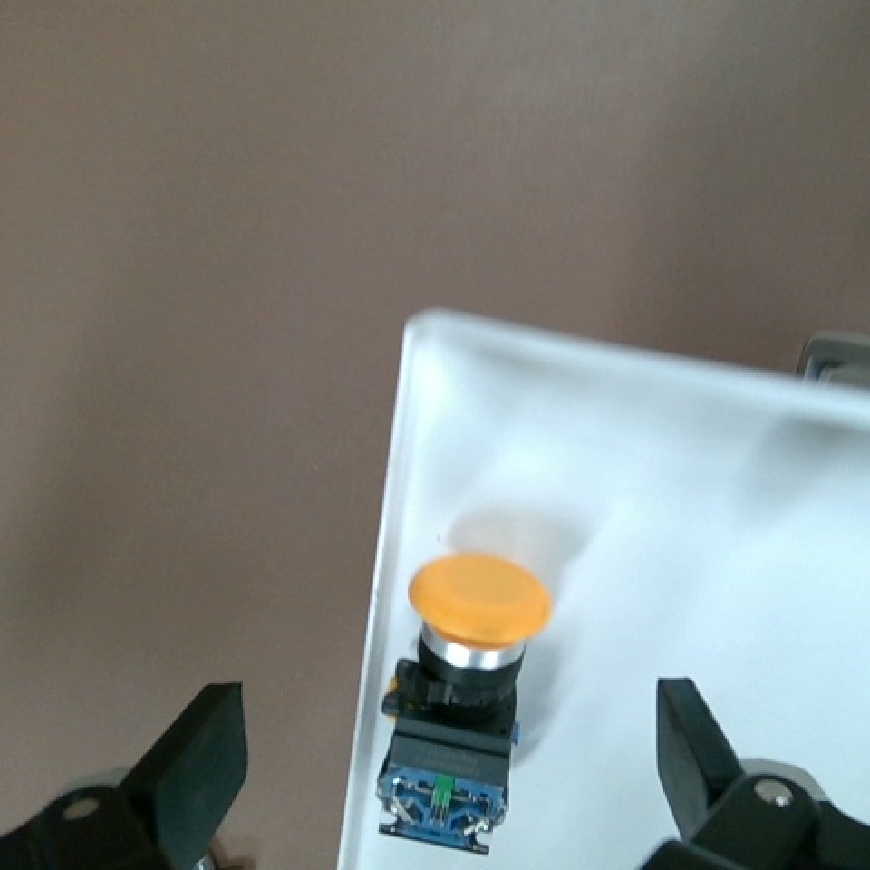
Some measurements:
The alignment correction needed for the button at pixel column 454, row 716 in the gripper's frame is 5 millimeters to the left and 58 millimeters down.
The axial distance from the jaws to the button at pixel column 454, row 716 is 96 millimeters.
